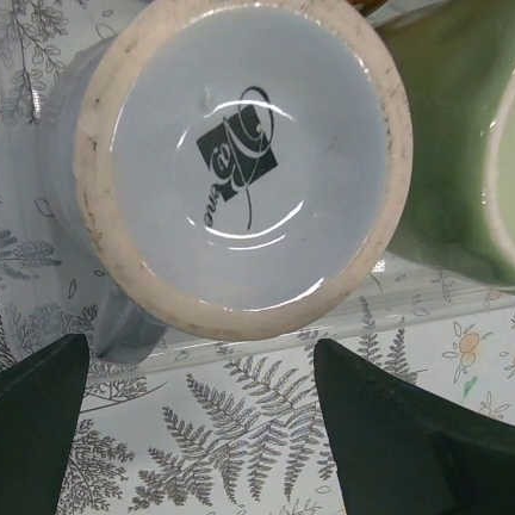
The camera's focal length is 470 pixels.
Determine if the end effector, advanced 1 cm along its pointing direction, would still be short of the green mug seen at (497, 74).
yes

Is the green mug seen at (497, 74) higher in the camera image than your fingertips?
Yes.

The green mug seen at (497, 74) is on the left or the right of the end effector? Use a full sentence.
To bring the tool in line with the green mug seen at (497, 74), nudge it right.

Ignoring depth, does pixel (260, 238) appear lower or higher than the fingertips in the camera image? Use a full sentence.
In the camera image, pixel (260, 238) appears higher than the fingertips.

